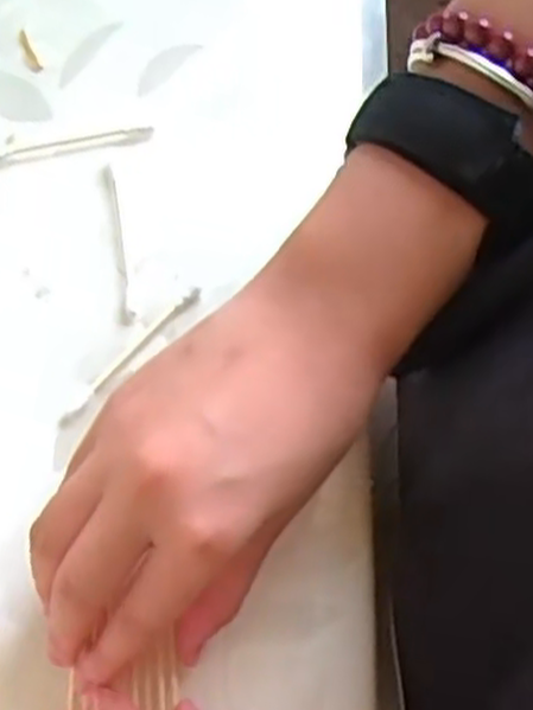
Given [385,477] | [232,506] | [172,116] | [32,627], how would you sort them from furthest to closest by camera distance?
[172,116]
[385,477]
[32,627]
[232,506]

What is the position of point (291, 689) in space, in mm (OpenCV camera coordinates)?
(8, 109, 293)

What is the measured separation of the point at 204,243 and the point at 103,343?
0.185 feet

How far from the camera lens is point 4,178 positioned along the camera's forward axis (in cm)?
35.9

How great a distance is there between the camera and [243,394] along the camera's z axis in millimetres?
254

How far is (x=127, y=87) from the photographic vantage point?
37.6 centimetres

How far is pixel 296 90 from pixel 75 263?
11.7cm

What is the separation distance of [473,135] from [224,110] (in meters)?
0.15

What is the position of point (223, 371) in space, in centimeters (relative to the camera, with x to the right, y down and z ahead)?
(-1.2, 0.5, 25.7)

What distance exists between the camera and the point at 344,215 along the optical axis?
0.861 feet

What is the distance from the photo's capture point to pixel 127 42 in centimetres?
38.6

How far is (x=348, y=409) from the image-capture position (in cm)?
26.2

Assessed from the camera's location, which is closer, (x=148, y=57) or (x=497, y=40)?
(x=497, y=40)

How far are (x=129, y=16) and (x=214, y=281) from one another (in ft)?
0.43

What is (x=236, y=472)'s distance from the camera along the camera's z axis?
24.5cm

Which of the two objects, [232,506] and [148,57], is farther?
[148,57]

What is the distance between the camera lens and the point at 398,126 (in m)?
0.26

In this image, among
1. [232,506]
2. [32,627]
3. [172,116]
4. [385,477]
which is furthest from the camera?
[172,116]

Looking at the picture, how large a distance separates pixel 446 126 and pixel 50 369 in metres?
0.16

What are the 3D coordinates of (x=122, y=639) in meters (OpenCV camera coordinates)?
(-0.042, 0.084, 0.263)

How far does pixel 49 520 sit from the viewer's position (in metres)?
0.26

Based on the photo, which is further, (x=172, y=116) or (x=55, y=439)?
(x=172, y=116)
